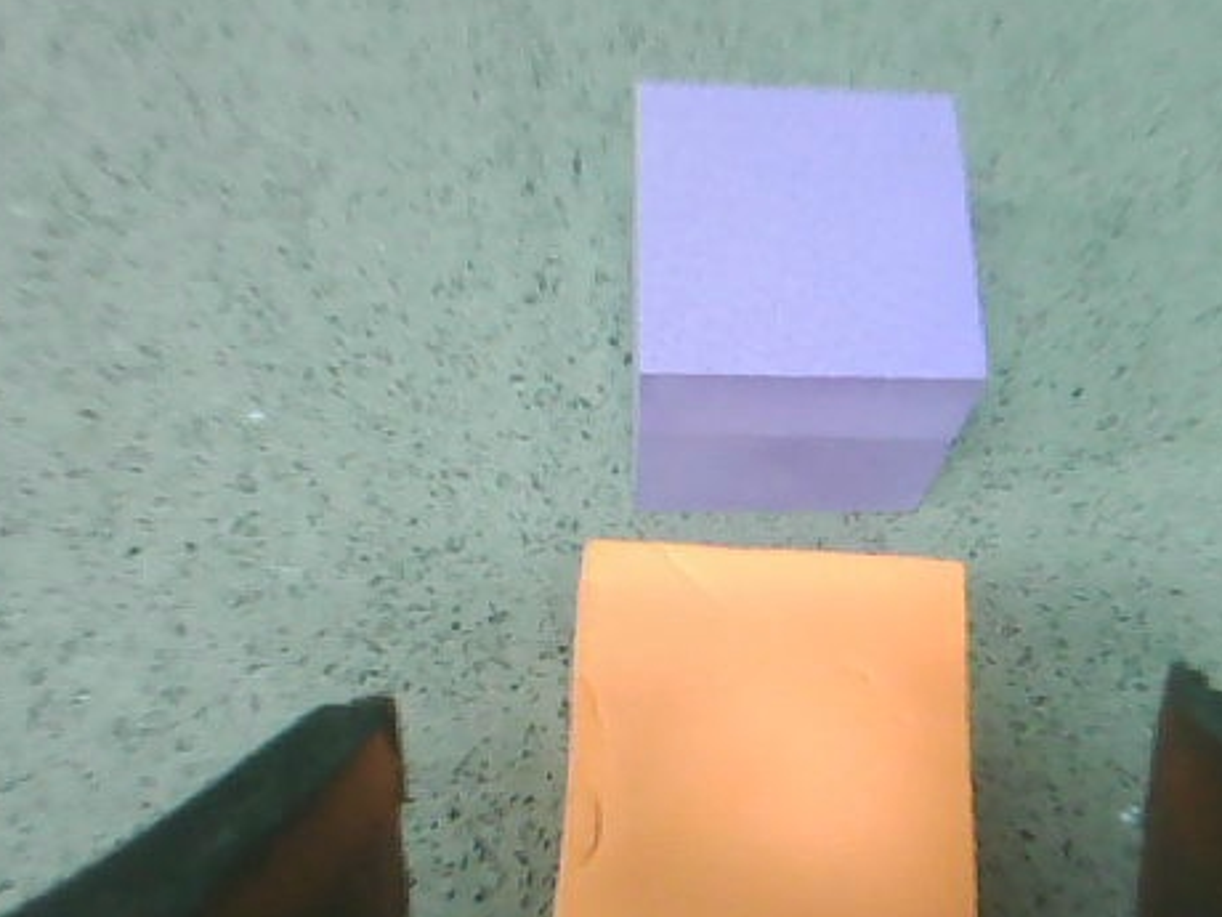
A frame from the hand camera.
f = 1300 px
Compute the depth of the purple cube in camera coordinates. I need it in centimetres. Roughly is fine. Reply in plain English. Answer: Looking through the camera, the purple cube is about 22 centimetres away.
Would a ruler show the purple cube as wider than 9 centimetres? Answer: No
